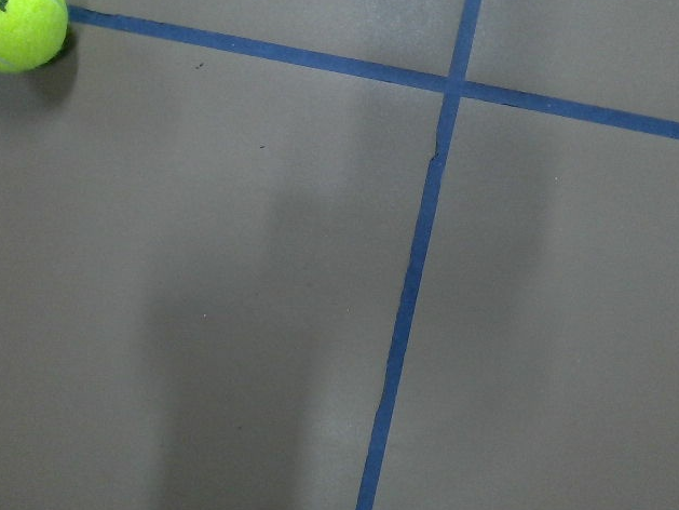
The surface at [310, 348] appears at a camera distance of 31.2 cm.
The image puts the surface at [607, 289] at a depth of 30.4 cm.
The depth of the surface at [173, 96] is 31.5 cm.
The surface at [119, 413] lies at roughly 31.8 cm from the camera.
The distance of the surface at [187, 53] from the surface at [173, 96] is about 2.9 cm.
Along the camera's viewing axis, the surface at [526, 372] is 30.7 cm out.
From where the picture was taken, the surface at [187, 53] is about 31.5 cm away.
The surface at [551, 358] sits 30.6 cm from the camera.
